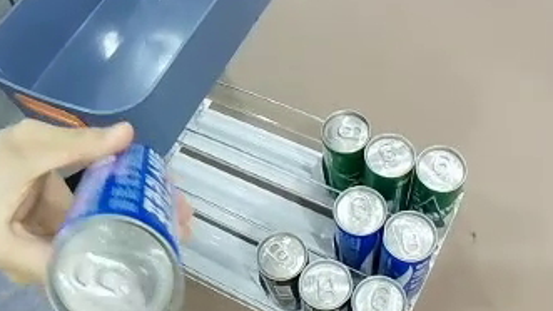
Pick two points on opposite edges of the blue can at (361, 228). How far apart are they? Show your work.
True span ≈ 4.3 cm
Opposite edges: (337, 224), (381, 233)
Span in the image = √((381 - 337)² + (233 - 224)²) = 45 px
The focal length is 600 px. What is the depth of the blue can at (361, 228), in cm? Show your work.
Distance = focal length × true span / span in the image = 600 × 4.3 / 45 = 57.3 cm
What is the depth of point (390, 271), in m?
0.587
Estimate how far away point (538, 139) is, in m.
0.714
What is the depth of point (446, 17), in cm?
81.8
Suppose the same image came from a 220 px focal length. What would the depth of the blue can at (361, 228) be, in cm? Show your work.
Distance = focal length × true span / span in the image = 220 × 4.3 / 45 = 21.0 cm
